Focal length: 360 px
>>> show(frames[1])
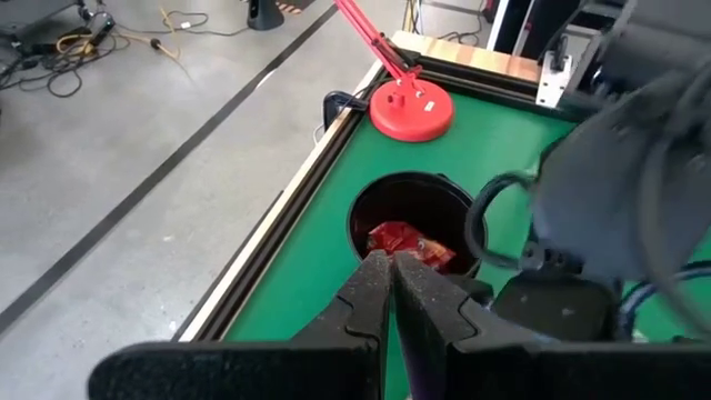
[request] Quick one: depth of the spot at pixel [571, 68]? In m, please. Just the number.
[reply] 0.69
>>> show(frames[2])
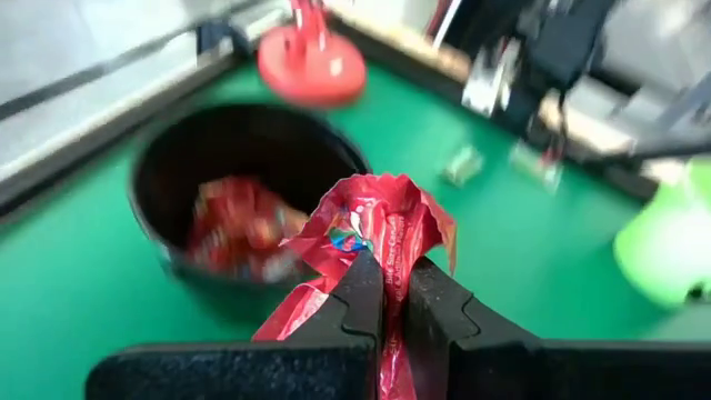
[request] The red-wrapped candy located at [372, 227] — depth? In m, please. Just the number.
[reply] 0.10
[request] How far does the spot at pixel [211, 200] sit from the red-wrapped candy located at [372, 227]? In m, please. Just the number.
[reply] 0.21
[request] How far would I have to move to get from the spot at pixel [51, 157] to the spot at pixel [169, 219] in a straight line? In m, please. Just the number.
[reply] 0.15
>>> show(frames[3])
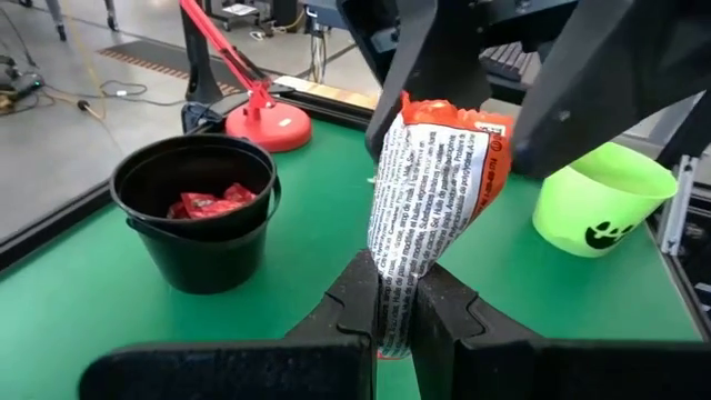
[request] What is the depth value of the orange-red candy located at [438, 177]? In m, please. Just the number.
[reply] 0.08
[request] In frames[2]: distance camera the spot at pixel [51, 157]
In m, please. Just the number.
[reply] 0.30
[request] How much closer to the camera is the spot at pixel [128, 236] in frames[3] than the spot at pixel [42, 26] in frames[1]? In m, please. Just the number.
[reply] 2.00
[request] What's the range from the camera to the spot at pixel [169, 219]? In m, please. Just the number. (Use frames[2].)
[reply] 0.25
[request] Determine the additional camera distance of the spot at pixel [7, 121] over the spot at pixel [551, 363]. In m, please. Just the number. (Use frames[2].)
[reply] 1.23
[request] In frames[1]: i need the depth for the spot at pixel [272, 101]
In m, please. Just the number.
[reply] 1.98
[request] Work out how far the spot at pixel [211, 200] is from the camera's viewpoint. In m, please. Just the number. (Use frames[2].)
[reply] 0.28
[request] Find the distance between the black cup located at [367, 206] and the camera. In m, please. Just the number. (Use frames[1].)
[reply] 0.44
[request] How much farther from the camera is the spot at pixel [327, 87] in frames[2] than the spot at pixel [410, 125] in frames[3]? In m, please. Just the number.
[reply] 0.37
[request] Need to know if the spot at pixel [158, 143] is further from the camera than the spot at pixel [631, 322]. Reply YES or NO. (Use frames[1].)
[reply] YES
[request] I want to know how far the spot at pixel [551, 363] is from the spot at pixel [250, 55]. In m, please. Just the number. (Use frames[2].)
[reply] 0.51
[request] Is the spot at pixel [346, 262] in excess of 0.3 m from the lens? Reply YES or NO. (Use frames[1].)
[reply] YES
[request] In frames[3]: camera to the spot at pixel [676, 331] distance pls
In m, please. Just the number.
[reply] 0.40
